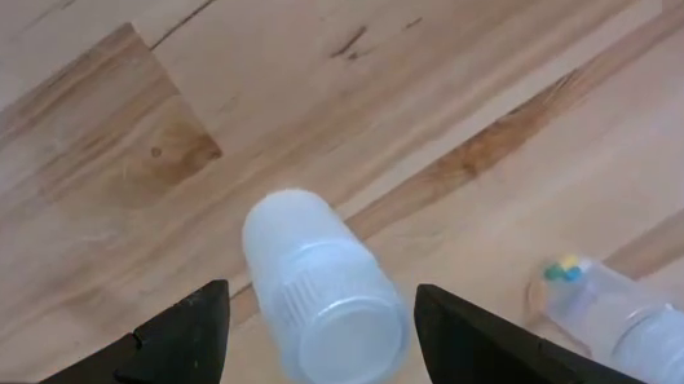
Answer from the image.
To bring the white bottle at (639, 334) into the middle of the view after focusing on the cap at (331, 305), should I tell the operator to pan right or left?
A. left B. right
B.
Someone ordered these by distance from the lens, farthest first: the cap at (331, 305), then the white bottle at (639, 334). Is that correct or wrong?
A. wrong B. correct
A.
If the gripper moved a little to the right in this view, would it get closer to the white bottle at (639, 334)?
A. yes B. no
A.
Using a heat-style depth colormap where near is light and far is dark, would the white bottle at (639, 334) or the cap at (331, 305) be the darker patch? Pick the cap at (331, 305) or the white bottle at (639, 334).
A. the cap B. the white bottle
B.
